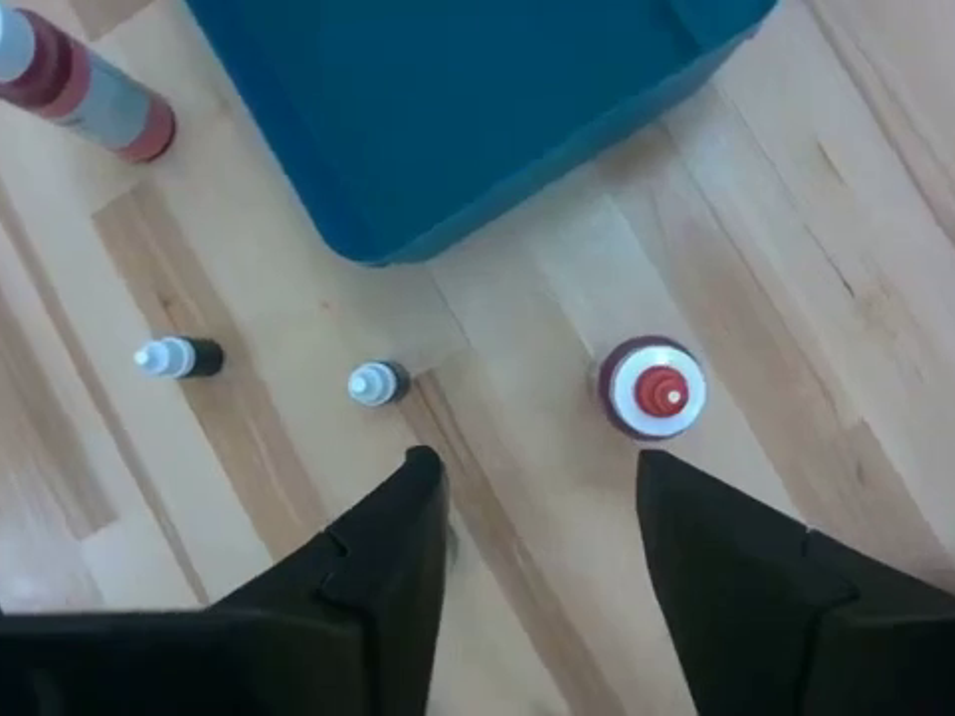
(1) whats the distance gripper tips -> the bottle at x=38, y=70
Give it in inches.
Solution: Approximately 9.9 in
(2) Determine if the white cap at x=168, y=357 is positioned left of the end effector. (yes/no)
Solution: Yes
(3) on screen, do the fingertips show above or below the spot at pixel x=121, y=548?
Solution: Above
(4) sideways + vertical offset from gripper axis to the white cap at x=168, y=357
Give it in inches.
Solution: Left by 5.7 in; down by 1.5 in
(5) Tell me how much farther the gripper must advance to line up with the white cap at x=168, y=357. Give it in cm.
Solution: Approximately 16.1 cm
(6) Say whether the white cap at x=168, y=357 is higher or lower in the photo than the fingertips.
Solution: Higher
